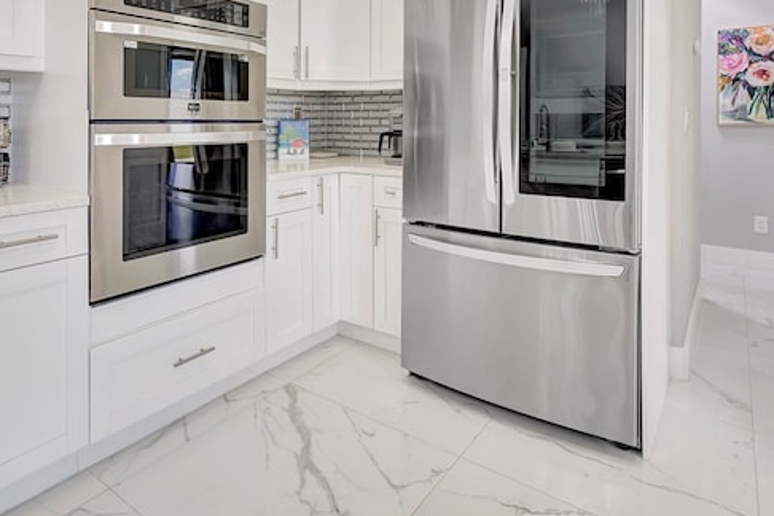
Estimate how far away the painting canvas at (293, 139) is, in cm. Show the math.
Edge pixels: (293, 119), (293, 158)
True size: about 23.1 cm
Apparent size = 158 - 119 = 39 px
Focal length: about 570 px
Distance from the camera = focal length * true size / apparent size = 570 * 23.1 / 39 = 337.6 cm
